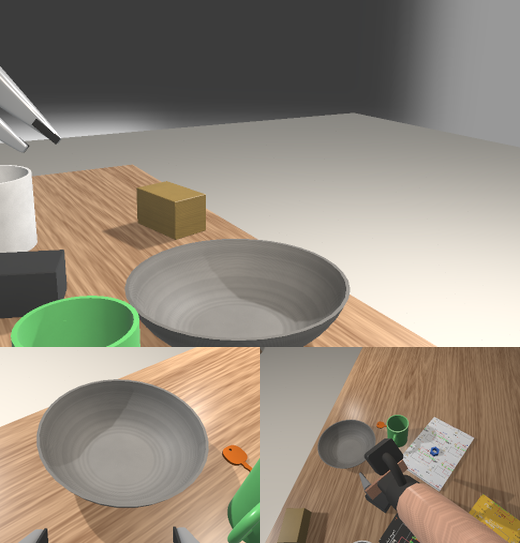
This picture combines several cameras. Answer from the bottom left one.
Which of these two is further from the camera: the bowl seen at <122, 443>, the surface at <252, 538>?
bowl seen at <122, 443>

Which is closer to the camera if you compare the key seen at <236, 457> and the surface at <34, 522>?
surface at <34, 522>

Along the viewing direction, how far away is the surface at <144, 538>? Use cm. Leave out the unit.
28.5

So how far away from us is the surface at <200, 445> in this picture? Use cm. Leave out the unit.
31.7

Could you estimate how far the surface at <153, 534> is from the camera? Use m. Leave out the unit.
0.288

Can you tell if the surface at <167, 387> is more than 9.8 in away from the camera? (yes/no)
yes

